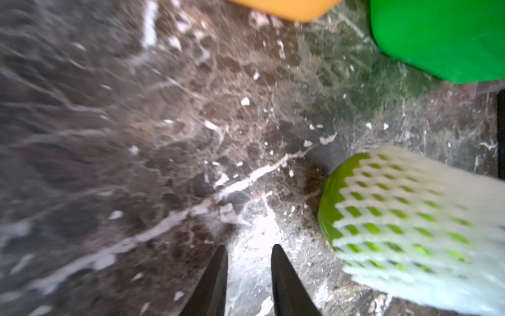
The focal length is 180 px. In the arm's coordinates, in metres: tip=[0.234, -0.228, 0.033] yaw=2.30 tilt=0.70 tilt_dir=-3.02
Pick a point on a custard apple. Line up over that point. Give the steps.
Custard apple: pixel (330, 202)
Going straight down, the gripper lands at: (234, 240)
Error right in the image: about 0.057 m
Error up in the image: about 0.022 m
Image right, in the arm's axes = (cos(yaw), sin(yaw)) = (cos(2.30), sin(2.30)) = (-0.666, 0.746)
Image up, in the arm's axes = (-sin(yaw), cos(yaw)) = (-0.746, -0.666)
Move = error right * image right + error up * image up = 0.057 * (-0.666, 0.746) + 0.022 * (-0.746, -0.666) = (-0.054, 0.028) m
Goal = tip + move = (0.234, -0.228) + (-0.054, 0.028) = (0.180, -0.200) m
Distance to move = sqrt((-0.054)^2 + 0.028^2) = 0.061 m
Lined up before moving (within 0.02 m)? 0.061 >= 0.02, so no
